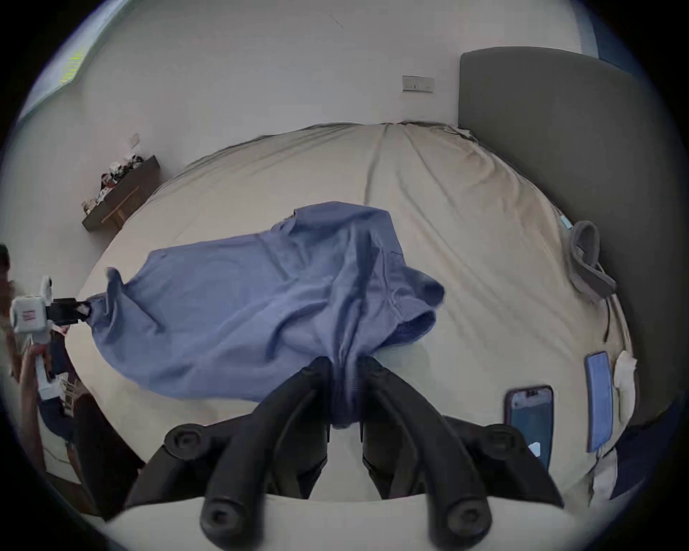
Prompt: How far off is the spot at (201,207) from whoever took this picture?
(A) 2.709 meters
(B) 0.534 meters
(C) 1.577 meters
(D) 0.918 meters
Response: (B) 0.534 meters

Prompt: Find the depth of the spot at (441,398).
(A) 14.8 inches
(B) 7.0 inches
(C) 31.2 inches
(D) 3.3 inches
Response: (B) 7.0 inches

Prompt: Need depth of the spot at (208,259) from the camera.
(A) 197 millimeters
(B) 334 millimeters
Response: (B) 334 millimeters

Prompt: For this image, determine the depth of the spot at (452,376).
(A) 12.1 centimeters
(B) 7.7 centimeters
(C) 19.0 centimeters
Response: (C) 19.0 centimeters

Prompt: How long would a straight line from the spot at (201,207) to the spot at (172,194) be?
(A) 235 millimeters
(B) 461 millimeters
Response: (B) 461 millimeters

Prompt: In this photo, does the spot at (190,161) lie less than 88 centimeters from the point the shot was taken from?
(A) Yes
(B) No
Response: (B) No

